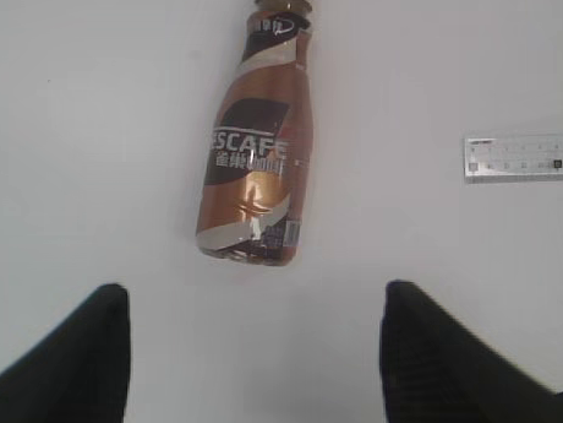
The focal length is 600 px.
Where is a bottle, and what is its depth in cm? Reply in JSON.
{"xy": [261, 137], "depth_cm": 31.2}
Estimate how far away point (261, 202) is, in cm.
31.0
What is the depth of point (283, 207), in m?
0.315
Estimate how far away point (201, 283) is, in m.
0.366
